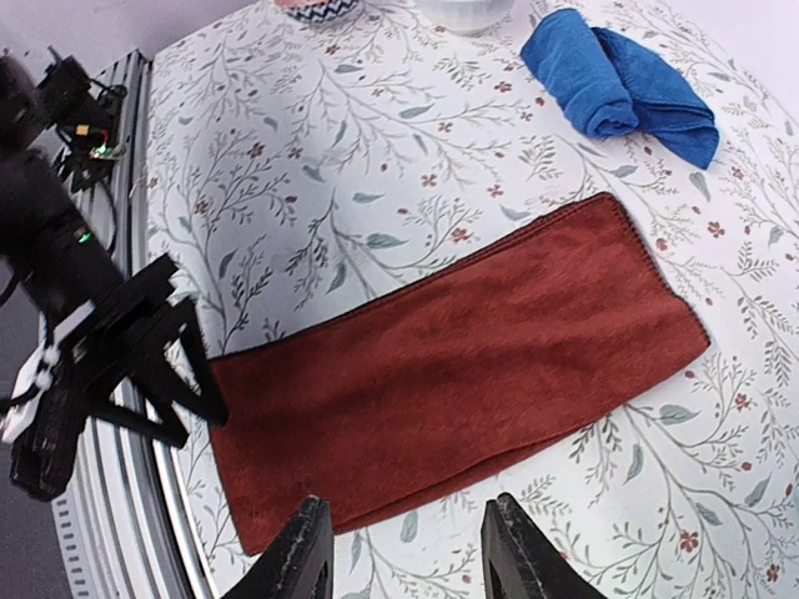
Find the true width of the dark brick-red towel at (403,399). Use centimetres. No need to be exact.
Approximately 14 centimetres
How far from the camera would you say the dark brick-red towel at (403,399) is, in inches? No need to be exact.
Approximately 11 inches
